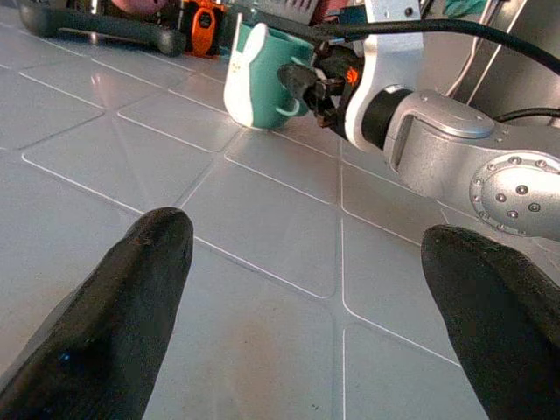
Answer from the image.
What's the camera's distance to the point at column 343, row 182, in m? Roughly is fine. The camera is 0.33 m from the point at column 343, row 182.
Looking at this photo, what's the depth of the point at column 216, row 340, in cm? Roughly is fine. Around 15 cm.
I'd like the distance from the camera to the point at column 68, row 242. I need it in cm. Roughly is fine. 17 cm or so.
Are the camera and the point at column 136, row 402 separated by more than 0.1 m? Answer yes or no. no
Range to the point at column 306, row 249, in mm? That's 226 mm.
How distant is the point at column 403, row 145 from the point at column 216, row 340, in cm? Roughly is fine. It's about 17 cm.
